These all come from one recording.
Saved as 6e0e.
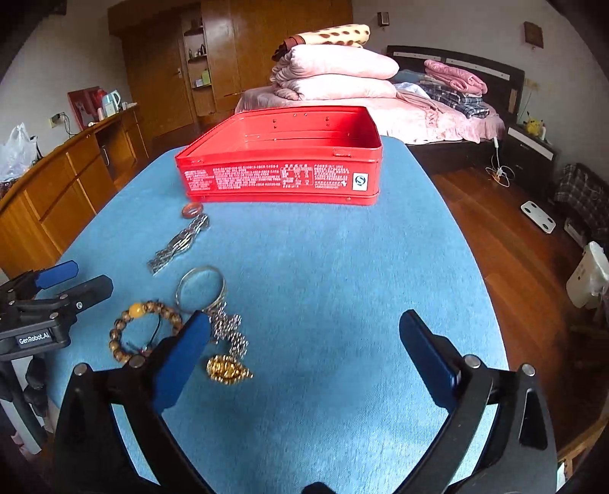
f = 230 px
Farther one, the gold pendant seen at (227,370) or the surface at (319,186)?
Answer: The surface at (319,186).
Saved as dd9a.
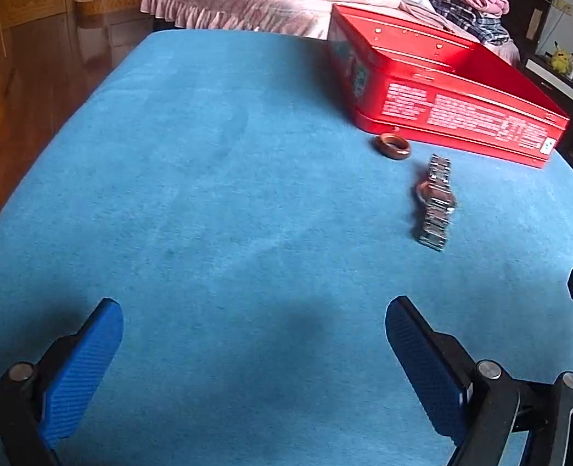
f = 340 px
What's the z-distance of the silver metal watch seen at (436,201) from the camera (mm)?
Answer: Approx. 209 millimeters.
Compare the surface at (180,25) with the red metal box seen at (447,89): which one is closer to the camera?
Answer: The red metal box seen at (447,89).
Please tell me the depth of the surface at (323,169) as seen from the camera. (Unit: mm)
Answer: Approx. 225 millimeters.
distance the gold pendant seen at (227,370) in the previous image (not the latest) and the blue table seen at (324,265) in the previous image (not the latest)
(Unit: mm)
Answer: Approx. 112 millimeters.
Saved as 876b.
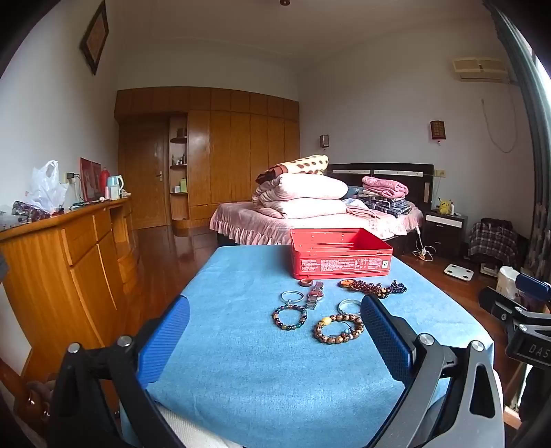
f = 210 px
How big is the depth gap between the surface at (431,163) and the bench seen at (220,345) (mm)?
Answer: Approx. 1748 millimeters.
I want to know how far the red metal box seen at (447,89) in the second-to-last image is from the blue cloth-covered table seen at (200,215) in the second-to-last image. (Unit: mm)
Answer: Approx. 216 millimeters.
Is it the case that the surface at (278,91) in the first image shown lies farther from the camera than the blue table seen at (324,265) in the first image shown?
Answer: Yes.
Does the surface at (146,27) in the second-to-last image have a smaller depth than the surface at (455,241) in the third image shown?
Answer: No.
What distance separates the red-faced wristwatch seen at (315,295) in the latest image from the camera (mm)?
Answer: Approx. 390 millimeters.
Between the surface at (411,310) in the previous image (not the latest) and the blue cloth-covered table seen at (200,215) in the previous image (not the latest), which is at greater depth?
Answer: The blue cloth-covered table seen at (200,215) in the previous image (not the latest).
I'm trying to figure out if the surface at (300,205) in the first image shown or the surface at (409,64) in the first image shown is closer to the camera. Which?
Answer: The surface at (300,205) in the first image shown.
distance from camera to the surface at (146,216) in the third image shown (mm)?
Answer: Approx. 3429 millimeters.
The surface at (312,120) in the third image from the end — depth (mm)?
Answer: Approx. 393 millimeters.
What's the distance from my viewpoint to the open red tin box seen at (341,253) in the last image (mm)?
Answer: Approx. 462 millimeters.
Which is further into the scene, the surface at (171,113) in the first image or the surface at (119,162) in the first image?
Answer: The surface at (171,113) in the first image.
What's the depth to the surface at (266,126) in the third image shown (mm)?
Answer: Approx. 3738 millimeters.
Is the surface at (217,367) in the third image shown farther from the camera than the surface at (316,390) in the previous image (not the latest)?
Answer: Yes.
